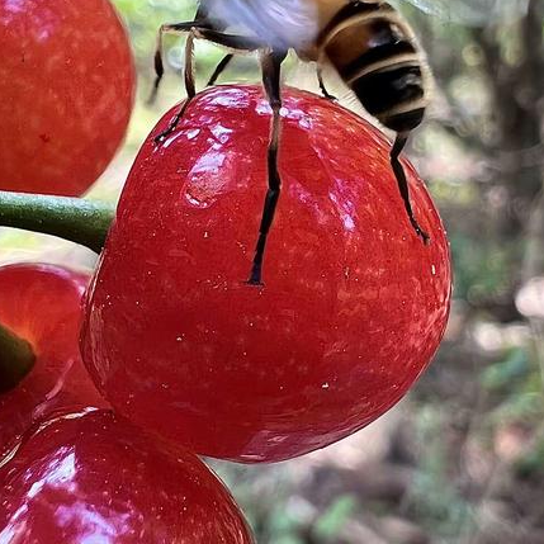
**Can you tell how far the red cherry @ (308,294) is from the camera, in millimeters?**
55

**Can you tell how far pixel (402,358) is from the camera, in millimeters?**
57

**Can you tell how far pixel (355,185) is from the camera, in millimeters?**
57

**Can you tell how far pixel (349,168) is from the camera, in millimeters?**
57

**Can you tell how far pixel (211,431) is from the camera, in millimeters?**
57

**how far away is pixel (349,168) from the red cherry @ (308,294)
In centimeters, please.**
0.5

